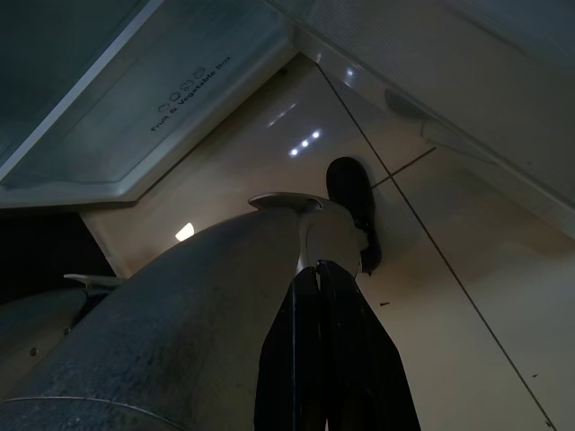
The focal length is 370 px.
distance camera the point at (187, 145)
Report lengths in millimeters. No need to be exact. I'd say 666 mm.
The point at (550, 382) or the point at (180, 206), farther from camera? The point at (180, 206) lies farther out.
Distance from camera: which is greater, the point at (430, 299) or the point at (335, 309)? Probably the point at (430, 299).
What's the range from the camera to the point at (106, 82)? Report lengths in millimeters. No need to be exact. I'd say 426 mm.
